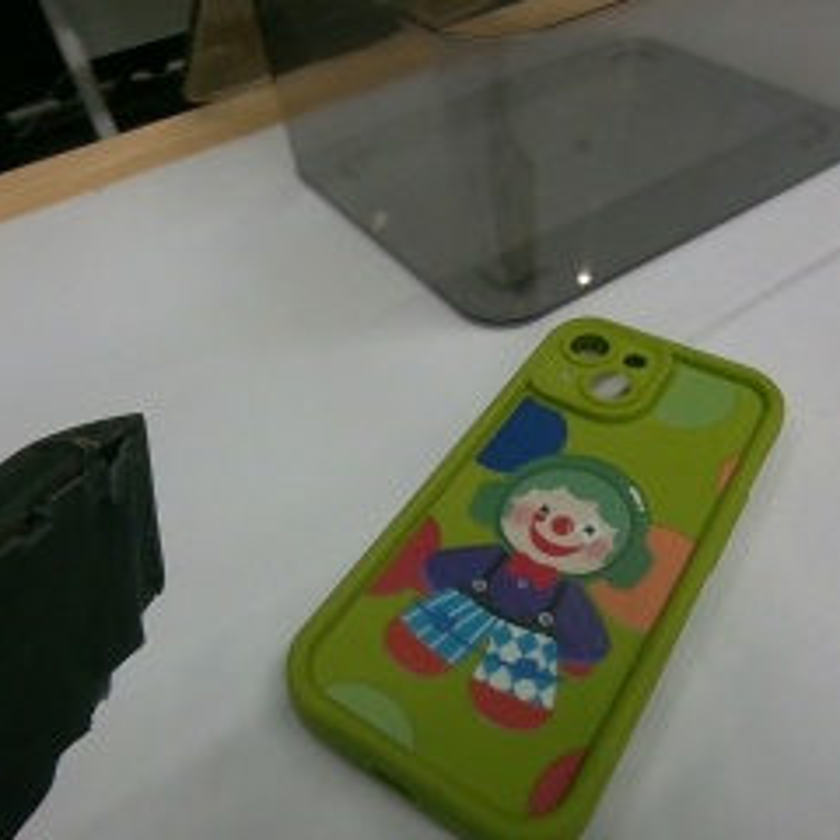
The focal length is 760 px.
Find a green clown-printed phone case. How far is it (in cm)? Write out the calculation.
Location: (481, 652)
Edge pixels: (411, 504), (674, 636)
Apparent size = sqrt((674 - 411)**2 + (636 - 504)**2) = 294 px
Physical size ~ 7.3 cm
Depth = focal length * physical size / apparent size = 760 * 7.3 / 294 = 18.9 cm
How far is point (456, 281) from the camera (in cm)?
26.3
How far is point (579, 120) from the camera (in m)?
0.22
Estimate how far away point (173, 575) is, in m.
0.21
